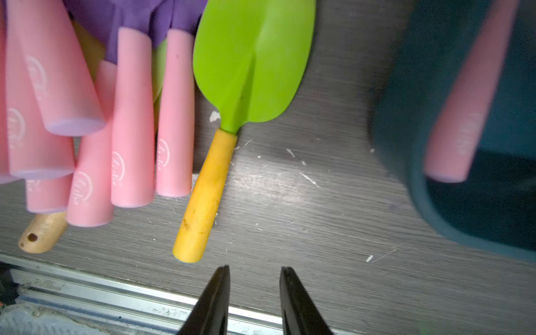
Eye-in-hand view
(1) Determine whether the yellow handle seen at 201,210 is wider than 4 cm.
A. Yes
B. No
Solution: B
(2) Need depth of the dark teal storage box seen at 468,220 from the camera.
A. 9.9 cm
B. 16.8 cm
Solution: A
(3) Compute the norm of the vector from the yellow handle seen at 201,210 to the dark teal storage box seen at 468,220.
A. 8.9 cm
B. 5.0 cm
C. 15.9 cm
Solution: C
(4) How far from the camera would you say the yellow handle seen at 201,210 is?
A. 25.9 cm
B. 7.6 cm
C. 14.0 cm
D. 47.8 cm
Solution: C
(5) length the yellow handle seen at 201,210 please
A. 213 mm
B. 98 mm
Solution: B
